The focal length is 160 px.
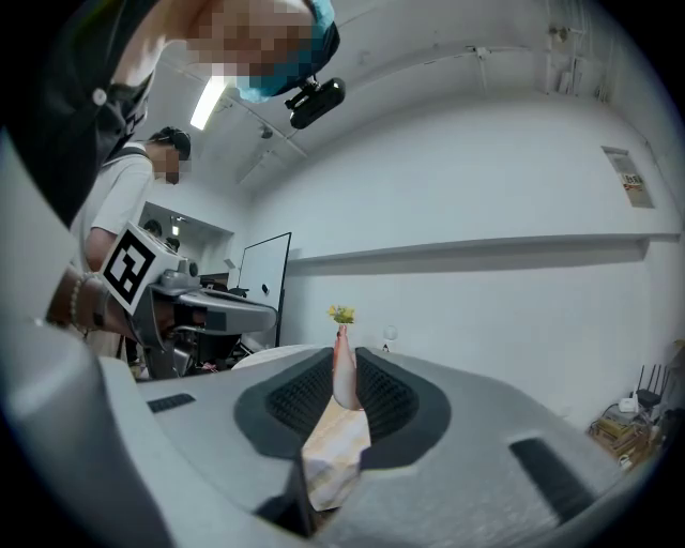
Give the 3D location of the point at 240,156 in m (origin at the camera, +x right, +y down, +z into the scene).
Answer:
(-1.788, -1.957, 2.136)

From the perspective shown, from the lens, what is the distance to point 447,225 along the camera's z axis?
0.866 meters

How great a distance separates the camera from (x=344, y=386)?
9.8 cm

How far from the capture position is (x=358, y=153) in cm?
143.1

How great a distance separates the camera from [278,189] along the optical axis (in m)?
2.283

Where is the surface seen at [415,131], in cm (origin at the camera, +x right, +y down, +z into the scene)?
(62.7, -123.6, 109.2)

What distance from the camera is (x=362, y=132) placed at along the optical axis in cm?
147.1

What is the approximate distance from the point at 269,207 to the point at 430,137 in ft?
7.658

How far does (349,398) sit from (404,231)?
1072mm

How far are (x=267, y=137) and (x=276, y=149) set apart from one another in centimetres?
46.4

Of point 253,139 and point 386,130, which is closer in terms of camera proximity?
point 386,130

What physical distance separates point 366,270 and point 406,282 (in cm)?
34.3

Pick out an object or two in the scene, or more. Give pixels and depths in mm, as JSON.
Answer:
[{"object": "shrimp", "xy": [344, 375], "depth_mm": 100}]

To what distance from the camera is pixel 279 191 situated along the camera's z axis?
2250mm

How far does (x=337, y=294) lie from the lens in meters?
1.441

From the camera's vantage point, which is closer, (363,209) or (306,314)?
(363,209)

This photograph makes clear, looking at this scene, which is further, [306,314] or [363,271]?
[306,314]

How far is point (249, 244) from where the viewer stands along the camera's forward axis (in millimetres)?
2520
